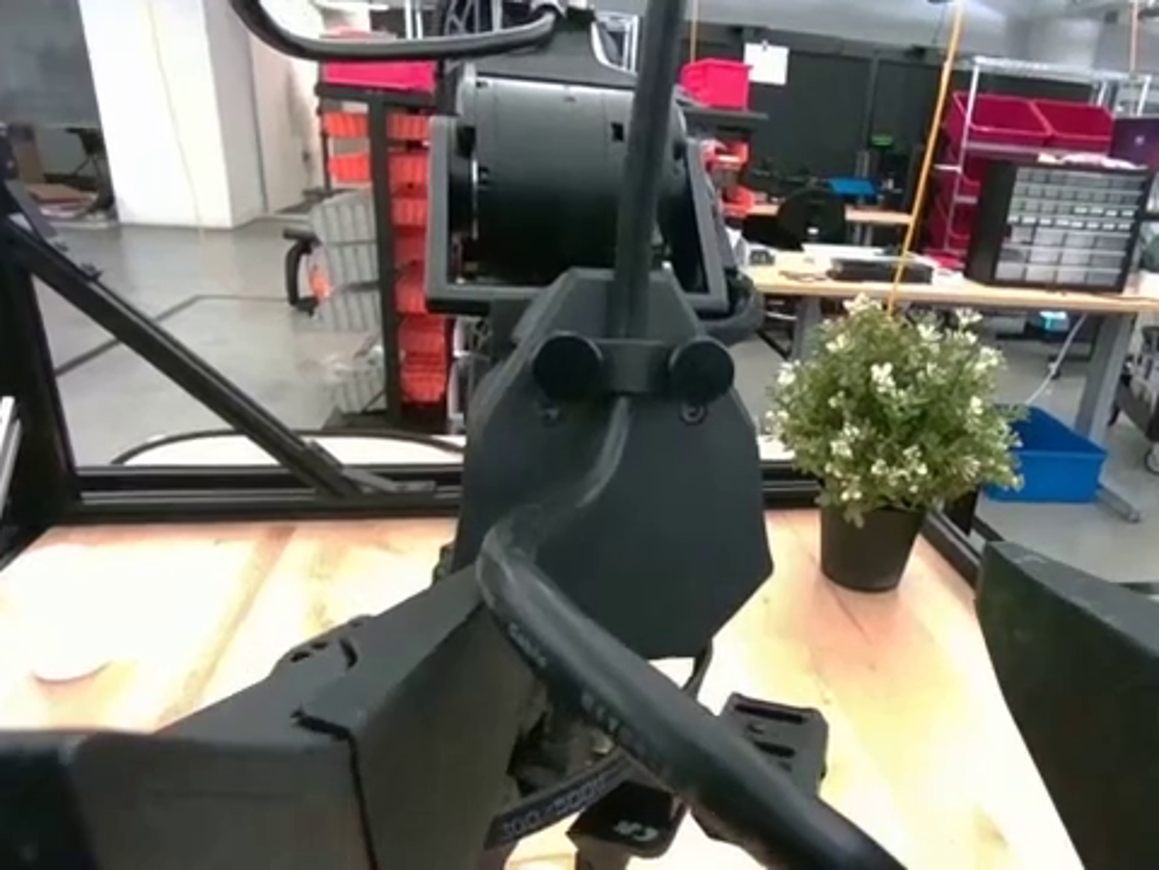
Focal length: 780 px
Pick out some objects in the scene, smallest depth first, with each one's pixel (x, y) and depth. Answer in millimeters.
- potted plant: [897, 419]; 508 mm
- metal shelving rack: [380, 105]; 2295 mm
- blue plastic bin: [1056, 465]; 2689 mm
- red plastic bin: [1078, 126]; 3963 mm
- red plastic bin: [1005, 122]; 4065 mm
- metal shelving rack: [1107, 83]; 4546 mm

